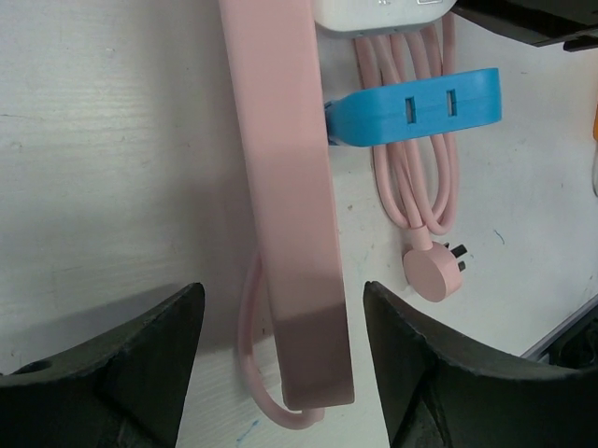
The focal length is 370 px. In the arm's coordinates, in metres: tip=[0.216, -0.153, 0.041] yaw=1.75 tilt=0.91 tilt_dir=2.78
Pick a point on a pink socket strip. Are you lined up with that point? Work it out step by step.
Pink socket strip: at (271, 33)
Where the gripper would land if lowered straight down: (284, 287)
Offset right in the picture: about -0.021 m
Offset up in the picture: about 0.084 m
Picture right, in the arm's axes = (cos(yaw), sin(yaw)) = (cos(1.75), sin(1.75)) = (-0.178, 0.984)
Picture up, in the arm's axes = (-sin(yaw), cos(yaw)) = (-0.984, -0.178)
Move = offset right * picture right + offset up * picture up = -0.021 * (-0.178, 0.984) + 0.084 * (-0.984, -0.178) = (-0.079, -0.036) m
New position = tip + move = (0.216, -0.153) + (-0.079, -0.036) = (0.137, -0.189) m
Distance to move = sqrt((-0.079)^2 + (-0.036)^2) = 0.087 m
Lined up (within 0.02 m)? 0.087 >= 0.02, so no
